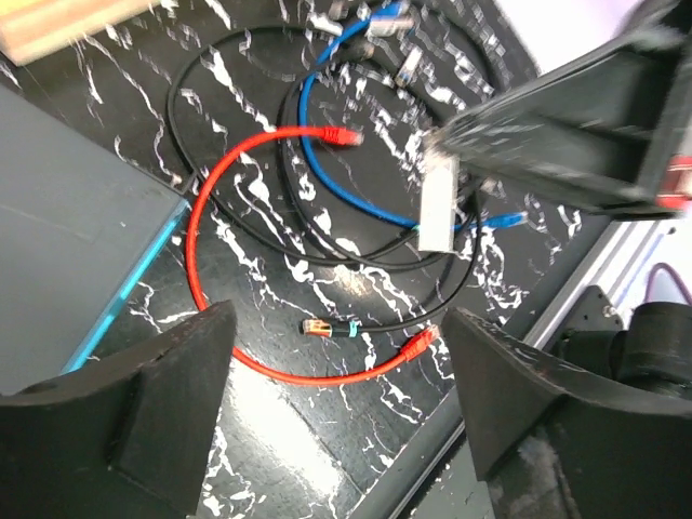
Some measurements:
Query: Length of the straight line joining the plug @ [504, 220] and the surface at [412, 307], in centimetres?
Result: Looks like 14.5 cm.
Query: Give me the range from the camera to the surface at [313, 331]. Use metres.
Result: I'd estimate 0.344 m.
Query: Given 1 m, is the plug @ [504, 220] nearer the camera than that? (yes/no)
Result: yes
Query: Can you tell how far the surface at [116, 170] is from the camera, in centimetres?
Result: Around 27.1 cm.
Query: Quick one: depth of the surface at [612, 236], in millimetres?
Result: It's roughly 548 mm from the lens.
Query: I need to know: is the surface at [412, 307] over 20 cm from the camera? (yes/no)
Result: yes
